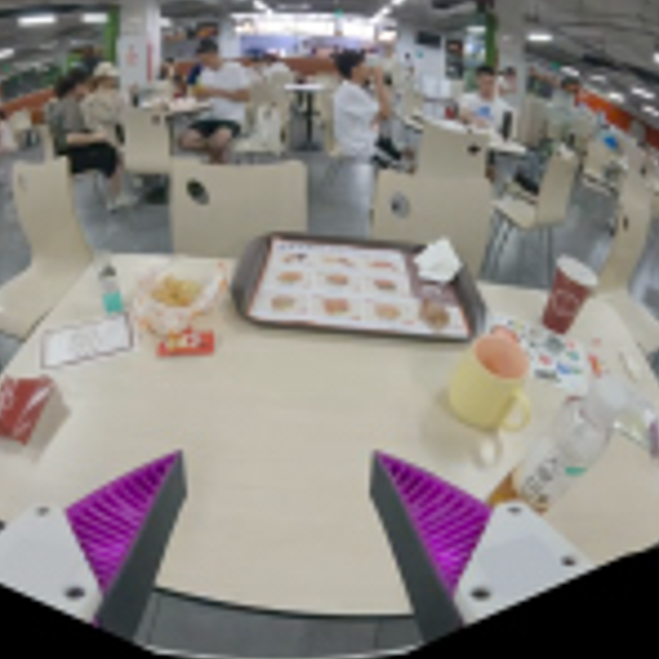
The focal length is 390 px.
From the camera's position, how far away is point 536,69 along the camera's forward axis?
5.260m

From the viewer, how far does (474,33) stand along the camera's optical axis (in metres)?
5.315

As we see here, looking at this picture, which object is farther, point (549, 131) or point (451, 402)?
point (549, 131)

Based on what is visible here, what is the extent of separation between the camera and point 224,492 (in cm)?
38.7

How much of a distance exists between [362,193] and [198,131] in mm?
1550

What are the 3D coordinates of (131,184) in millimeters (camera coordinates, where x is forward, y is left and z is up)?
(2885, 1685, 1255)

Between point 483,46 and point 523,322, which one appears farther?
point 483,46

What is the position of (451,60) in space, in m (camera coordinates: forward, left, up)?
(6.114, -2.656, 5.294)

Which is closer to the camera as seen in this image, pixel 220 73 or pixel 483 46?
pixel 220 73

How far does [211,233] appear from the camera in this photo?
0.956m

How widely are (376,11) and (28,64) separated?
670.8 centimetres

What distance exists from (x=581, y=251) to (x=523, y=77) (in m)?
4.723

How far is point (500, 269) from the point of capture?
245.2cm

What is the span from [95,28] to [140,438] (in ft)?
25.934

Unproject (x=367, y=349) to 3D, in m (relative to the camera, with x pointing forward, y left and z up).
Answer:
(0.586, -0.058, -0.030)

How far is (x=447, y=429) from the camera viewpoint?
479 millimetres

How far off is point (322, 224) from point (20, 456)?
254.8 cm

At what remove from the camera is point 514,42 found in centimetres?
491.0

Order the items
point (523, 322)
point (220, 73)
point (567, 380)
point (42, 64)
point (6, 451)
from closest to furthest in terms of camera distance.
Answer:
point (6, 451)
point (567, 380)
point (523, 322)
point (220, 73)
point (42, 64)

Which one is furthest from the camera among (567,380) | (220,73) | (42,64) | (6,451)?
(42,64)

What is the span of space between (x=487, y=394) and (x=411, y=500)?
37.7 cm

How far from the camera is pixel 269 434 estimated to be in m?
0.453

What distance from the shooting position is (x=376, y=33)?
5877mm
